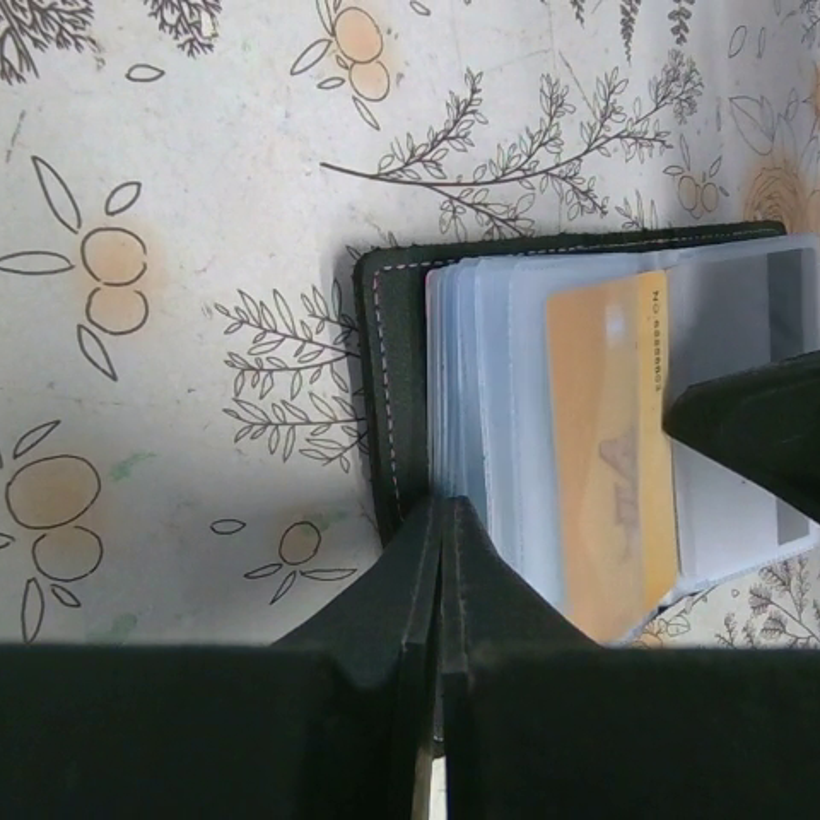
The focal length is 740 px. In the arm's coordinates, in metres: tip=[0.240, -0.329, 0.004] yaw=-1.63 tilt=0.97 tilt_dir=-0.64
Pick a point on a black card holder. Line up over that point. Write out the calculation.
Black card holder: at (393, 269)
Where the gripper would land: (427, 504)
Error right in the image ≈ -0.012 m
Error up in the image ≈ 0.047 m
Image right, in the arm's axes = (cos(yaw), sin(yaw)) = (cos(-1.63), sin(-1.63)) = (-0.059, -0.998)
Image up, in the arm's axes = (-sin(yaw), cos(yaw)) = (0.998, -0.059)
Move = error right × image right + error up × image up = -0.012 × (-0.059, -0.998) + 0.047 × (0.998, -0.059) = (0.048, 0.009) m
Goal = tip + move = (0.240, -0.329) + (0.048, 0.009) = (0.288, -0.320) m
Distance to move = √(0.048² + 0.009²) = 0.049 m
Lined up already (within 0.02 m)? 0.049 ≥ 0.02, so no
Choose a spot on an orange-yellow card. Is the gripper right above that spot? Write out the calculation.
Orange-yellow card: at (603, 316)
Where the gripper would land: (427, 504)
Error right in the image ≈ 0.037 m
Error up in the image ≈ 0.039 m
Image right, in the arm's axes = (cos(yaw), sin(yaw)) = (cos(-1.63), sin(-1.63)) = (-0.059, -0.998)
Image up, in the arm's axes = (-sin(yaw), cos(yaw)) = (0.998, -0.059)
Move = error right × image right + error up × image up = 0.037 × (-0.059, -0.998) + 0.039 × (0.998, -0.059) = (0.037, -0.039) m
Goal = tip + move = (0.240, -0.329) + (0.037, -0.039) = (0.277, -0.368) m
Distance to move = √(0.037² + (-0.039)²) = 0.054 m
Lined up (within 0.02 m)? 0.054 ≥ 0.02, so no
